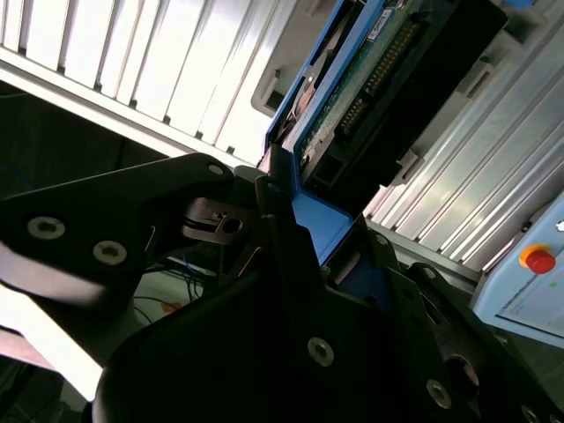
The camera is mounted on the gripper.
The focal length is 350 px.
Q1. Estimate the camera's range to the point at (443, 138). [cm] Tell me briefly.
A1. From the viewpoint of this photo, the point at (443, 138) is 40.3 cm away.

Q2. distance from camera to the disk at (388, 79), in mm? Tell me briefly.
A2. The disk at (388, 79) appears at a camera distance of 112 mm.

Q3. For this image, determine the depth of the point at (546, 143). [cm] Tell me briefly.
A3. The point at (546, 143) sits 40.5 cm from the camera.

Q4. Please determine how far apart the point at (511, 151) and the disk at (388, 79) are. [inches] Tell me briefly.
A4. The distance from the point at (511, 151) to the disk at (388, 79) is 15.1 in.

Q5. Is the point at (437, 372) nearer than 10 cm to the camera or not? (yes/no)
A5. yes

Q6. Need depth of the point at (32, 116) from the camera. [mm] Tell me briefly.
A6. Along the camera's viewing axis, the point at (32, 116) is 1240 mm out.

